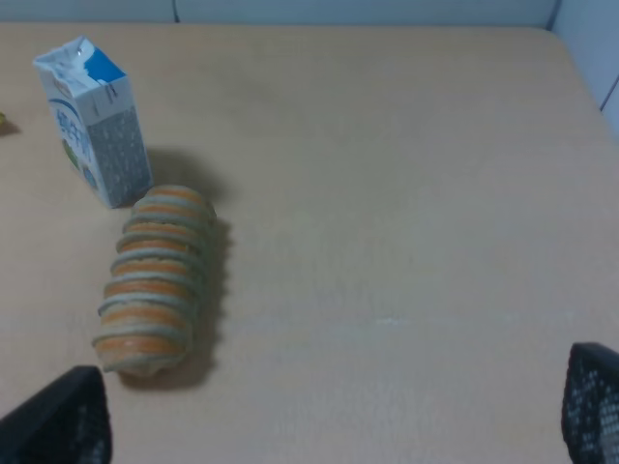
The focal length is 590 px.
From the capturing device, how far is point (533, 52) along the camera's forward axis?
0.686 meters

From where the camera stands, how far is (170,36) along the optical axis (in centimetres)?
65.7

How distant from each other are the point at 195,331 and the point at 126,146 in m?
0.153

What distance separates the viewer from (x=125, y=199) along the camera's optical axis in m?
0.491

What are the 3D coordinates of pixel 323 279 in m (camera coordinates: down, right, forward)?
(0.036, 0.009, 0.455)

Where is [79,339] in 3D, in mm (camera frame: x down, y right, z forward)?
(73, -159, 407)

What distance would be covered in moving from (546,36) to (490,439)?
20.58 inches

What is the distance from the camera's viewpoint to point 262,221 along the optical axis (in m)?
0.490

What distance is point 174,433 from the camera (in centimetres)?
37.0

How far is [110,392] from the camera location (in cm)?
38.3

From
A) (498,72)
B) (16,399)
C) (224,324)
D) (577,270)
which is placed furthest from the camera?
(498,72)

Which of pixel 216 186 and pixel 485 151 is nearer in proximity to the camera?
pixel 216 186

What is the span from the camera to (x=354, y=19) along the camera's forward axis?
2.297ft

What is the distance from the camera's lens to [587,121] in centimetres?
60.9

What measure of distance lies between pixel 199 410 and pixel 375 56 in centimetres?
44.3

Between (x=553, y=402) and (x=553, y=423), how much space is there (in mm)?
16

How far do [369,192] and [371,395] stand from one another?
19.2cm

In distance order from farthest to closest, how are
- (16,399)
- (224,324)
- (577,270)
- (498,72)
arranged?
(498,72), (577,270), (224,324), (16,399)

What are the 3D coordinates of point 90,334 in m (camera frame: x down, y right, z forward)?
(0.070, -0.153, 0.410)

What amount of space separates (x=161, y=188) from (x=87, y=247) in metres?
0.075

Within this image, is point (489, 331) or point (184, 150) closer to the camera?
point (489, 331)

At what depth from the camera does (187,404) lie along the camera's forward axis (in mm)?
382

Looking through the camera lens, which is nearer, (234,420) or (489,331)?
(234,420)
